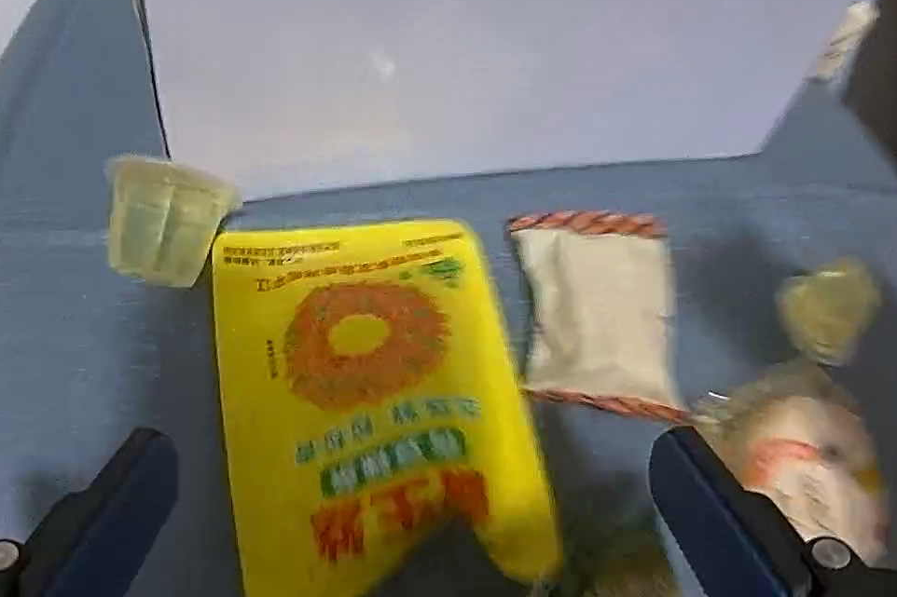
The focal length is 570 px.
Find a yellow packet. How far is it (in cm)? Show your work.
Location: (374, 413)
Edges: (223, 440), (522, 388)
Size in the image = √((522 − 223)² + (440 − 388)²) = 303 px
Real size ≈ 8.1 cm
Distance = focal length × real size ÷ size in the image = 570 × 8.1 ÷ 303 = 15.2 cm
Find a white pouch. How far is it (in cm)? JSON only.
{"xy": [602, 316], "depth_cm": 17.3}
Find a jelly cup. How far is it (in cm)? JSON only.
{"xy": [164, 223], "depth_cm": 15.7}
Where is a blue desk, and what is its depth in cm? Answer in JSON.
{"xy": [57, 367], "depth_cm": 14.9}
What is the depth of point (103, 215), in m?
0.183
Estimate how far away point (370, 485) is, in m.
0.129
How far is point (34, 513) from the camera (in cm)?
12.2
